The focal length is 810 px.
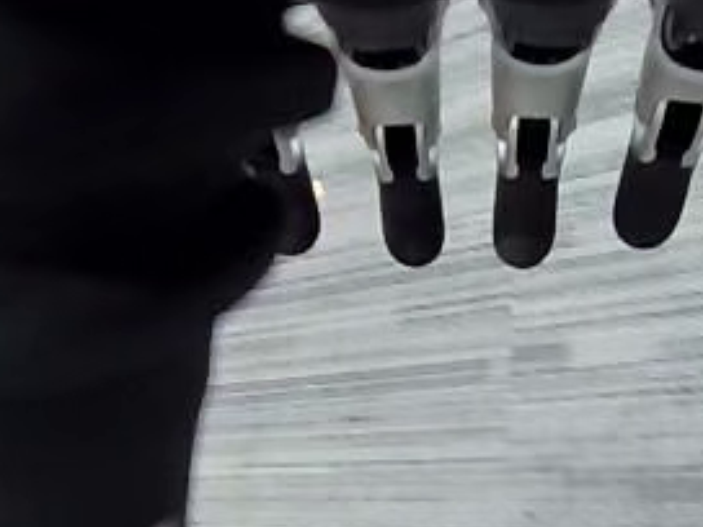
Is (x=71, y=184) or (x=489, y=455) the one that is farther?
(x=489, y=455)

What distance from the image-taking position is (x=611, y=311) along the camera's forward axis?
2.242 ft

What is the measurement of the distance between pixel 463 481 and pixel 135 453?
2.200 ft

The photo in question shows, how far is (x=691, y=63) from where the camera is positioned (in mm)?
126

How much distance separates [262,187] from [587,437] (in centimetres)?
62.2

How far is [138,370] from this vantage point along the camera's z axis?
64 millimetres

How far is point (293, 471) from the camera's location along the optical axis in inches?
32.85

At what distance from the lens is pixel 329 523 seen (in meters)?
0.78

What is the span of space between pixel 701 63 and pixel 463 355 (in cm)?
64.8

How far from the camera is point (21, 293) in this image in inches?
2.29

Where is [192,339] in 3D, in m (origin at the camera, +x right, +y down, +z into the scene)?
(-0.012, 0.006, 0.068)

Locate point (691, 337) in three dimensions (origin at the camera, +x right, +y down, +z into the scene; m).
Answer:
(0.276, 0.056, 0.629)

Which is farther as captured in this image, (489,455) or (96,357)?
(489,455)

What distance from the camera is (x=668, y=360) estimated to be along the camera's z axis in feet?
2.07

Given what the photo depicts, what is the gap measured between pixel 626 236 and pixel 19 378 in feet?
0.49

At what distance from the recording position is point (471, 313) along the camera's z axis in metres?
0.77

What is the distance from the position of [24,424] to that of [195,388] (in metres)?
0.01

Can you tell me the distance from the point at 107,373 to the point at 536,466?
2.120ft

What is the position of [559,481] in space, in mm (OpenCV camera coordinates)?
(171, 180, 643)

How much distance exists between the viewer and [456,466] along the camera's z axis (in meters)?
0.71
